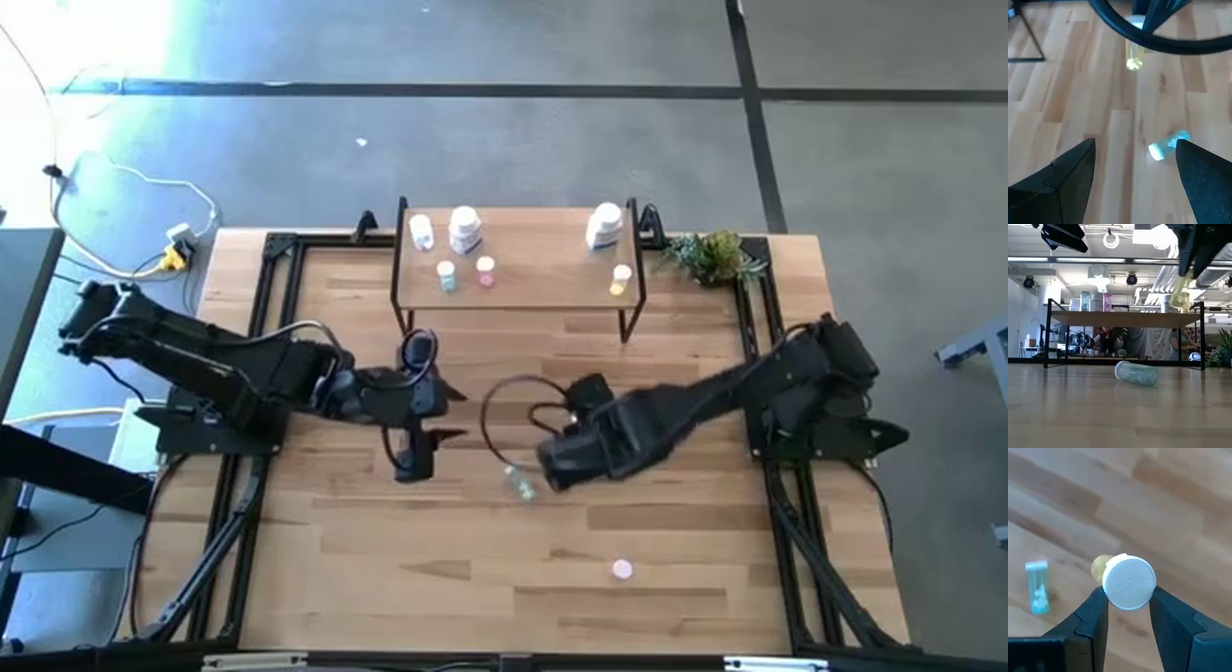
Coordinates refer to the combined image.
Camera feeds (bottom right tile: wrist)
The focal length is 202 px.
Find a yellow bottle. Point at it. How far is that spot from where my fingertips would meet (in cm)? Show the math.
Where the fingertips would meet: pixel (1130, 594), depth ≈ 10.9 cm
Yellow bottle: pixel (1123, 580), depth ≈ 9.8 cm
Ahead = object depth - fingertip depth = 9.8 - 10.9 = -1.1 cm
Right of the fingertips ≈ -0.5 cm
Down from the fingertips ≈ -0.9 cm
Total distance = sqrt(ahead^2 + right^2 + down^2) = sqrt((-1.1)^2 + (-0.5)^2 + (-0.9)^2) = 1.5 cm
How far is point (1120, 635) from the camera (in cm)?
26.3
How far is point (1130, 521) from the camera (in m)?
0.272
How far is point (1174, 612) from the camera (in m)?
0.074
